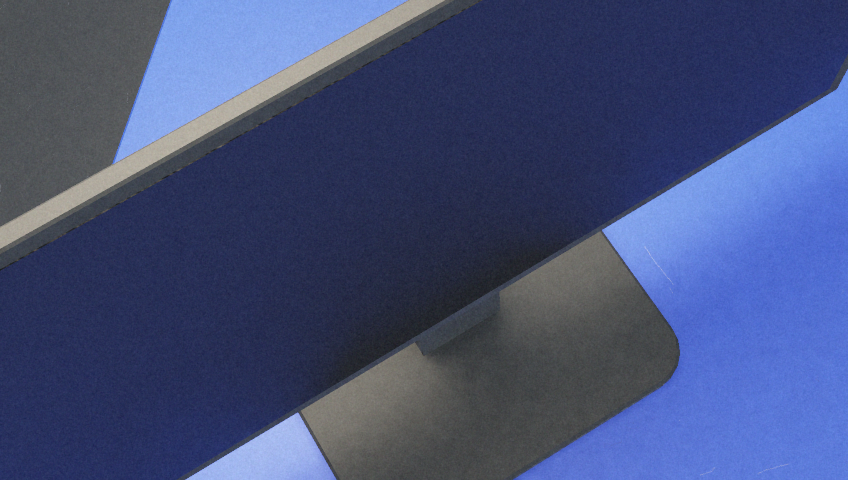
The spot at [445, 455]: more than 500mm from the lens or not? Yep.
Checking: how far is the spot at [231, 477] from my camera right now? Answer in millimeters. No need to be exact. Answer in a sentence. The image puts the spot at [231, 477] at a depth of 719mm.
How far does the camera sit from the spot at [647, 174]? Answer in millimeters. No need to be exact. Tell me briefly. The spot at [647, 174] lies at roughly 631mm from the camera.
I wonder if the spot at [378, 76] is further away from the camera than the spot at [569, 228]. Nope.
From the camera, how far is the spot at [586, 253]? Answer in millimeters. No need to be exact. Answer in a sentence. Judging by eye, the spot at [586, 253] is 744mm from the camera.
From the spot at [586, 253], how far is the spot at [569, 228]? Answer in millimeters. No need to be exact. Answer in a sentence. The actual distance between the spot at [586, 253] and the spot at [569, 228] is close to 112mm.
Estimate depth: the spot at [587, 338]. Answer in millimeters. No need to be exact. Tell me briefly. Measured from the camera, the spot at [587, 338] is 724mm away.
Now find how far the spot at [231, 477] is from the spot at [445, 455]. Answer in millimeters. No need to be exact. Answer in a sentence. In the real scene, the spot at [445, 455] and the spot at [231, 477] are separated by 130mm, point to point.
